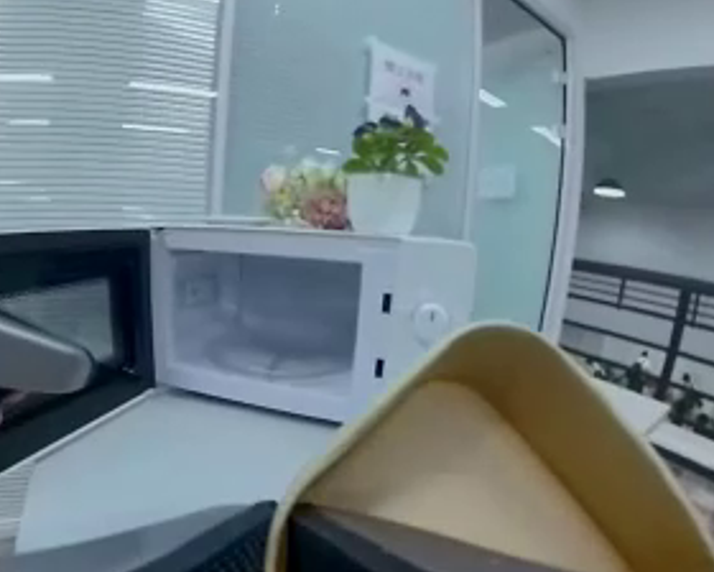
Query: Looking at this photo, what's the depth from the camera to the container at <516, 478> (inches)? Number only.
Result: 5.8
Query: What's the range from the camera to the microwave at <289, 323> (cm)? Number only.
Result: 68.0
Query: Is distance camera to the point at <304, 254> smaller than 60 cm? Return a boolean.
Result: true
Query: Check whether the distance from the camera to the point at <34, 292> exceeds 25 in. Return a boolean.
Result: false
